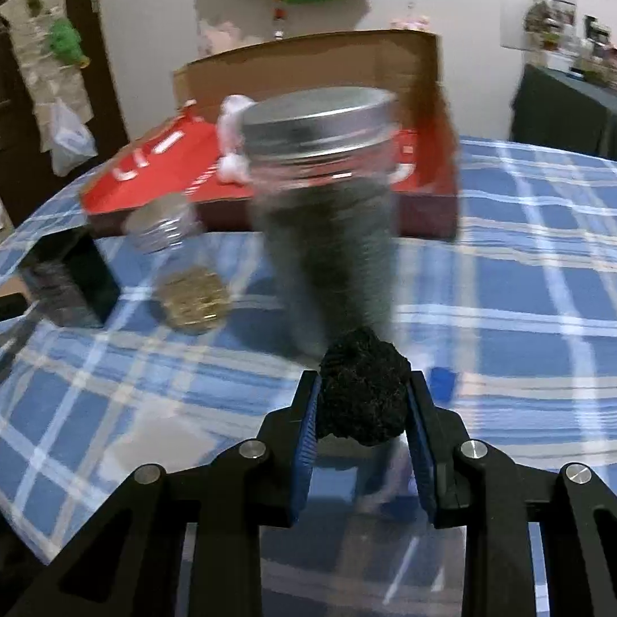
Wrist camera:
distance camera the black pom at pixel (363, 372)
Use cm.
The black pom at pixel (363, 372) is at a depth of 10.6 cm.
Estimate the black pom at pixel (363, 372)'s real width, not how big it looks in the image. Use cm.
A gripper closing on the black pom at pixel (363, 372) needs an opening of about 2.6 cm.
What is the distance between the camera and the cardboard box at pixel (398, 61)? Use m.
Looking through the camera, the cardboard box at pixel (398, 61) is about 0.374 m away.
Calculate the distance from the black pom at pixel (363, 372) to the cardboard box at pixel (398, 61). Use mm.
The distance from the black pom at pixel (363, 372) to the cardboard box at pixel (398, 61) is 418 mm.
